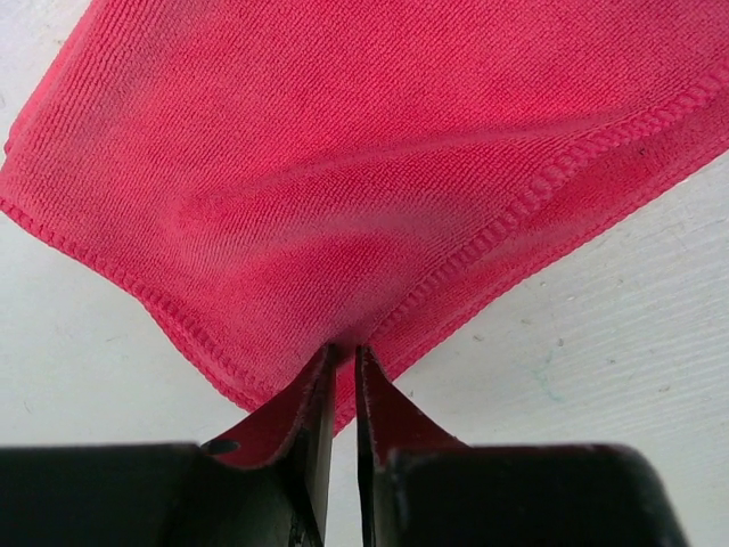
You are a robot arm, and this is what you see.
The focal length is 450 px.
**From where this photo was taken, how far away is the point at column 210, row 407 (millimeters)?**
196

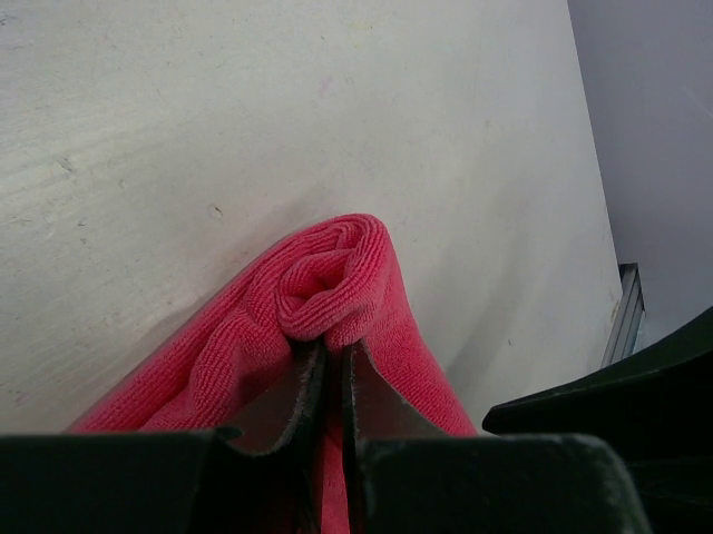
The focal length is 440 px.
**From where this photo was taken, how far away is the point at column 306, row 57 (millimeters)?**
168

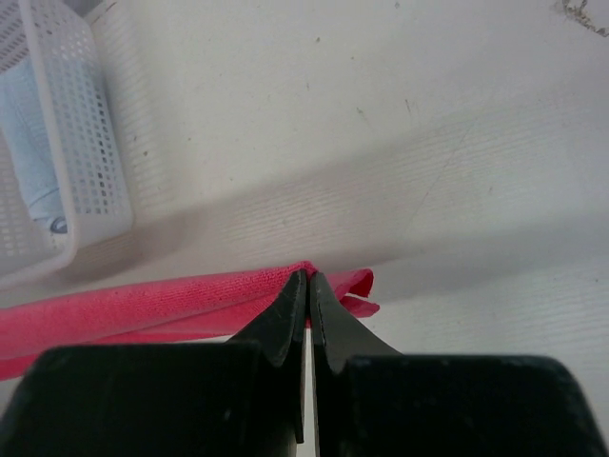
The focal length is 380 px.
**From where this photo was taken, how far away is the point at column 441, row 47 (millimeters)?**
302

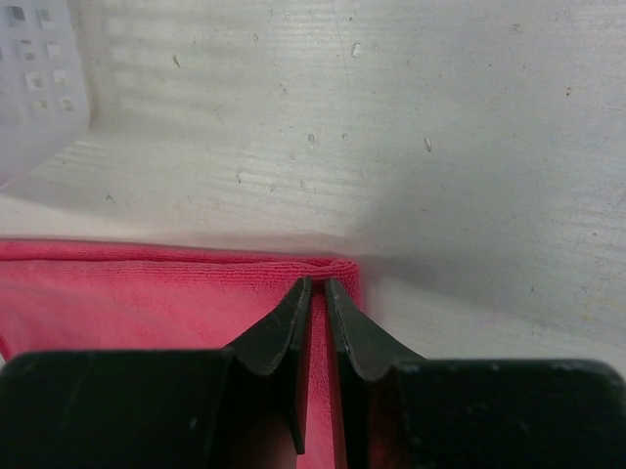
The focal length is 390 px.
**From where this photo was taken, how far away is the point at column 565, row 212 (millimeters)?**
125

